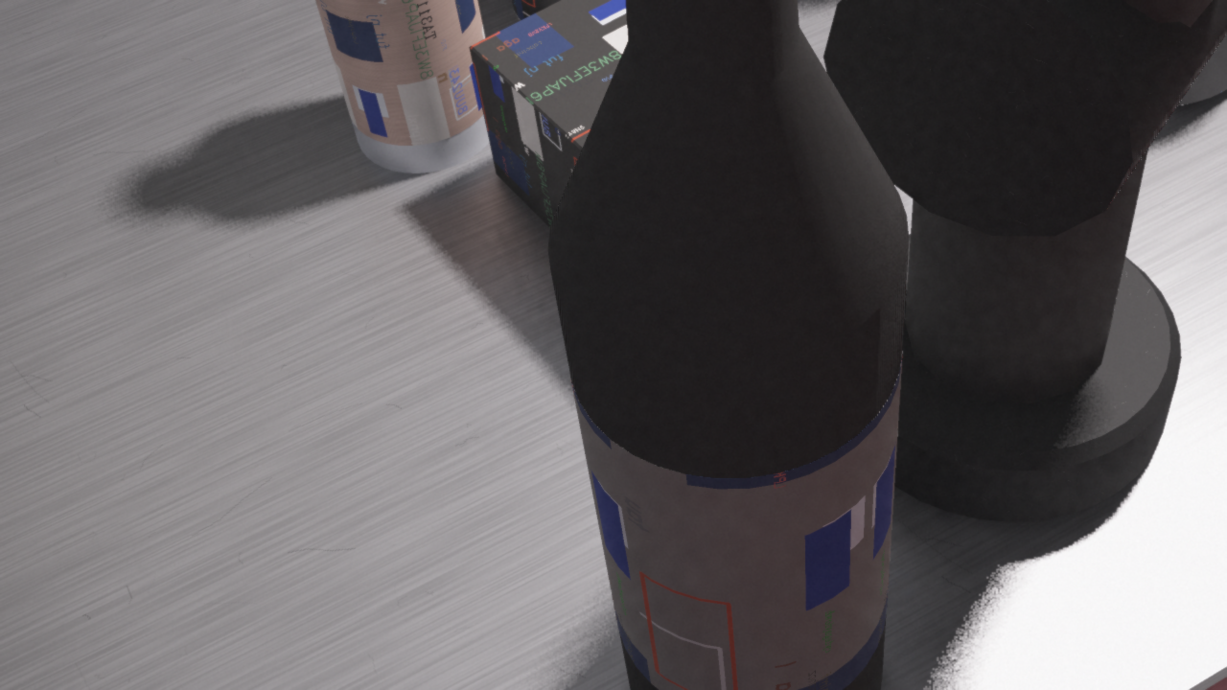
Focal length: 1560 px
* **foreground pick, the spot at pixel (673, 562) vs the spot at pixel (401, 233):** The spot at pixel (673, 562).
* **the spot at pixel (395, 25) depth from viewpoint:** 574 millimeters.
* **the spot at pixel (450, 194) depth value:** 619 millimeters.
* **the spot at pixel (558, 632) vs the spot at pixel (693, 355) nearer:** The spot at pixel (693, 355).
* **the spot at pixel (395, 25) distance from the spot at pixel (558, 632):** 234 millimeters.
